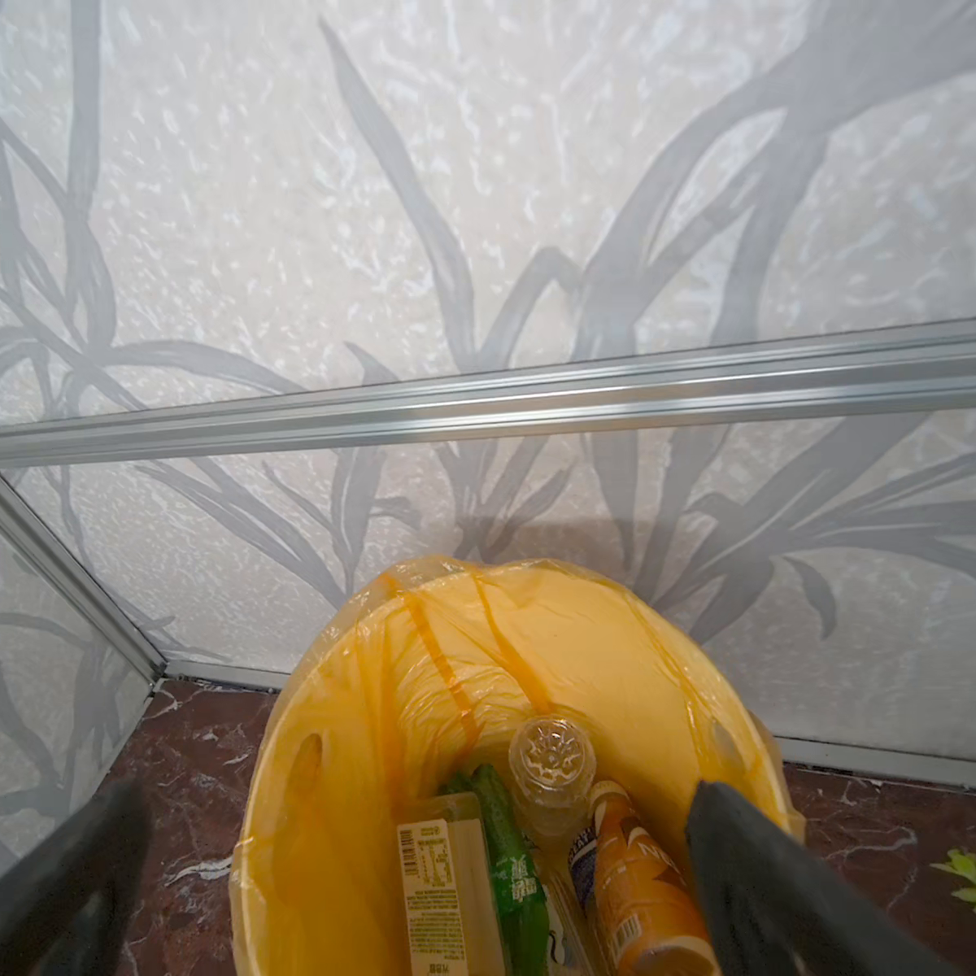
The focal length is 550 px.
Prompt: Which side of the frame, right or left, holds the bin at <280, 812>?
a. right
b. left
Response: b. left

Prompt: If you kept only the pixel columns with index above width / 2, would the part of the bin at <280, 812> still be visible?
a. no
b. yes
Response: a. no

